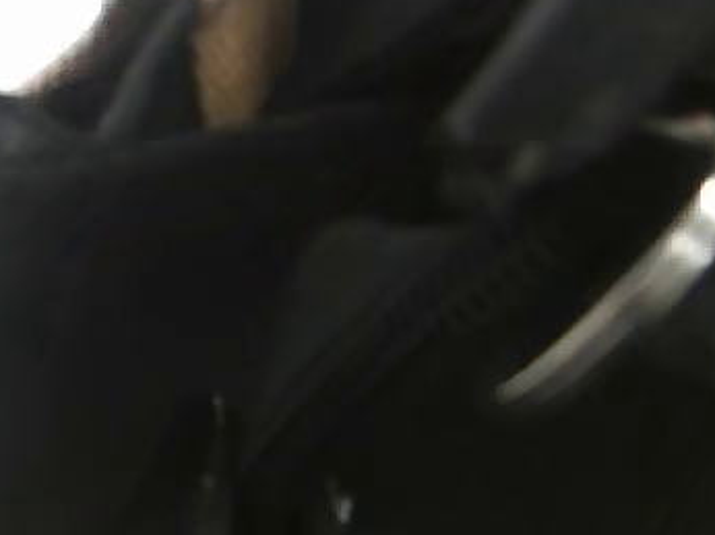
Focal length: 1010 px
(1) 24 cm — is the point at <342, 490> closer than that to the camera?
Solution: Yes
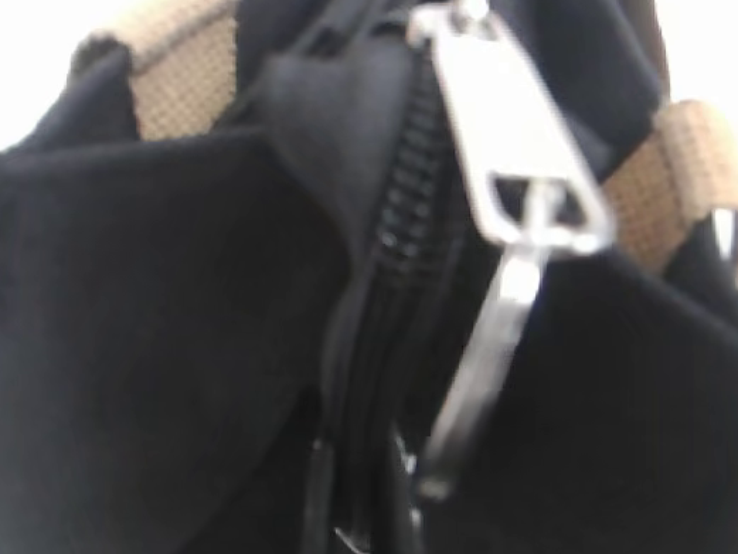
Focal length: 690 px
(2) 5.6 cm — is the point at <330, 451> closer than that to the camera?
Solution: No
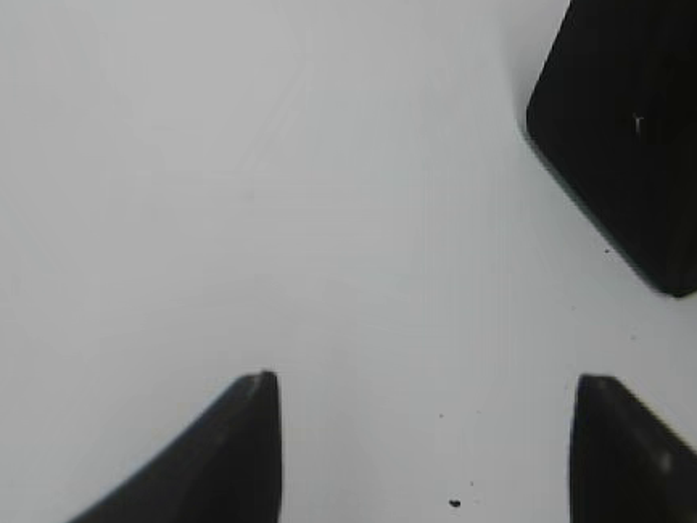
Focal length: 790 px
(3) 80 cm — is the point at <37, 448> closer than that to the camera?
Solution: Yes
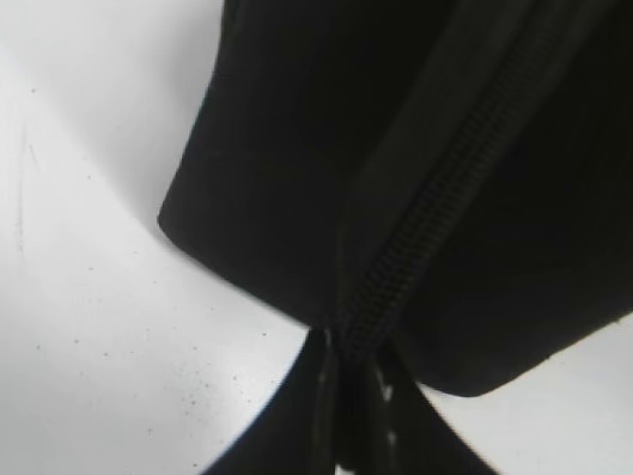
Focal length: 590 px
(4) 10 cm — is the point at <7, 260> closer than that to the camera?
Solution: No
